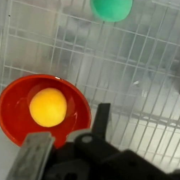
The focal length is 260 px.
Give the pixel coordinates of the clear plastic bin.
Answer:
(136,39)

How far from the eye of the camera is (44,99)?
479mm

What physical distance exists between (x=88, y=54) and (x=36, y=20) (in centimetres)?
10.4

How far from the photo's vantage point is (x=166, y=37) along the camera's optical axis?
1.483ft

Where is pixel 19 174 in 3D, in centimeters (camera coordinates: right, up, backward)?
(-2.4, -2.9, -9.8)

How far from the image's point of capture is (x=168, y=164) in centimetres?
56.2

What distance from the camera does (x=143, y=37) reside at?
1.503ft

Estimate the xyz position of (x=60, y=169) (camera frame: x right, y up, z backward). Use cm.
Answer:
(-1.2, -3.3, -11.5)

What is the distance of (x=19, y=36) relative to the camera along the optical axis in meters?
0.49

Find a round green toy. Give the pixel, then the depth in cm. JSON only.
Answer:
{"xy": [111, 0], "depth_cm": 37.7}

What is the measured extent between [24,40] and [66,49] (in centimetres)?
7.3

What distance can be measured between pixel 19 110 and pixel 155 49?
0.888 ft

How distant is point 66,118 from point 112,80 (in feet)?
0.37

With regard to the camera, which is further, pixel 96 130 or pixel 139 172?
pixel 96 130

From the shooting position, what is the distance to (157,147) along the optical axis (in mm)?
547

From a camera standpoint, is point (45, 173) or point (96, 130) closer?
point (45, 173)

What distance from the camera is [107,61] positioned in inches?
19.06

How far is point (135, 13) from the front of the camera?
443mm
